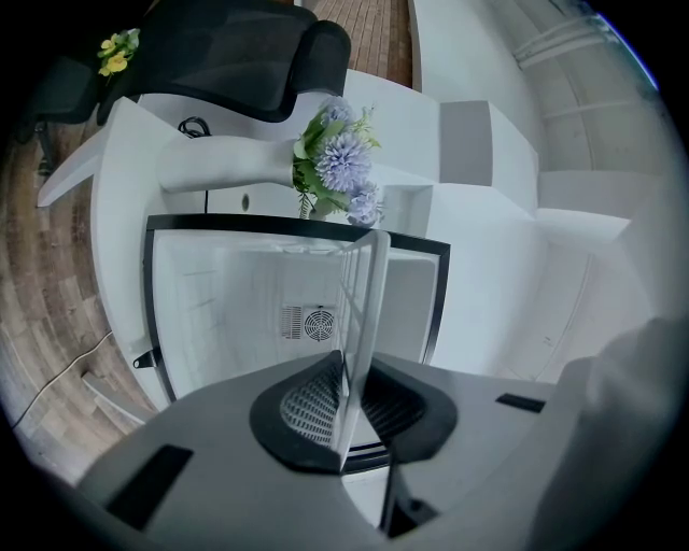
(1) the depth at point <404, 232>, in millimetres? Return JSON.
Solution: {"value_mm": 725}
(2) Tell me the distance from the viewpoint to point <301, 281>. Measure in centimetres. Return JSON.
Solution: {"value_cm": 38.1}
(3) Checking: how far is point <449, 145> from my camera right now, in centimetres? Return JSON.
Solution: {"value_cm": 46.4}
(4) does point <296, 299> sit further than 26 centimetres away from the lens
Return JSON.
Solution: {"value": true}
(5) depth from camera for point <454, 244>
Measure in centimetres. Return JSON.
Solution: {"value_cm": 63.5}
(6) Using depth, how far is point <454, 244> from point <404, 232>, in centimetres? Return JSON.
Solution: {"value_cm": 23.6}
